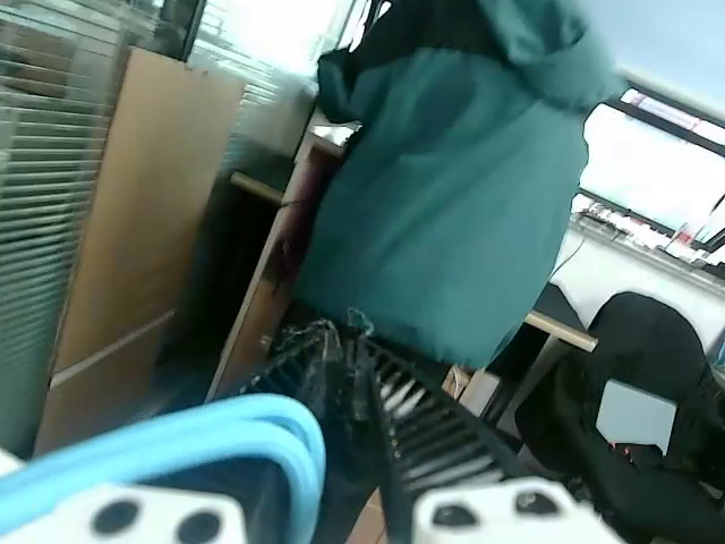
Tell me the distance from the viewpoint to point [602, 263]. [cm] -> 180.8cm
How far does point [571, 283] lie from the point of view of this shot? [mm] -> 1841mm
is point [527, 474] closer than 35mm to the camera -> no
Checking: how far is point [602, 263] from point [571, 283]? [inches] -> 4.9in
